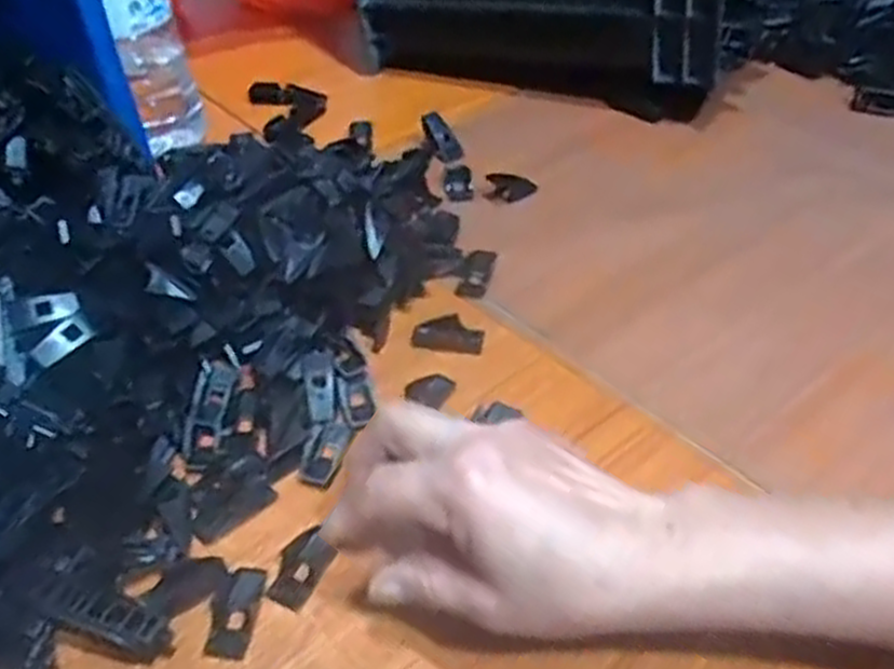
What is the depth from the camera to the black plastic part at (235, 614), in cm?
38.0
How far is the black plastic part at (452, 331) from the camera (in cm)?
50.7
